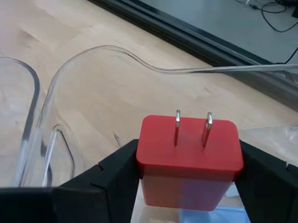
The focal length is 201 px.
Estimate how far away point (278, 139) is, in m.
0.205
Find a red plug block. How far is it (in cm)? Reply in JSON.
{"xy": [189, 155], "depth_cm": 8.4}
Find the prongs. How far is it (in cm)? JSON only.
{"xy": [207, 129], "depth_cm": 8.2}
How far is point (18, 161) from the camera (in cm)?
18.5
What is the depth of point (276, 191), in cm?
6.5
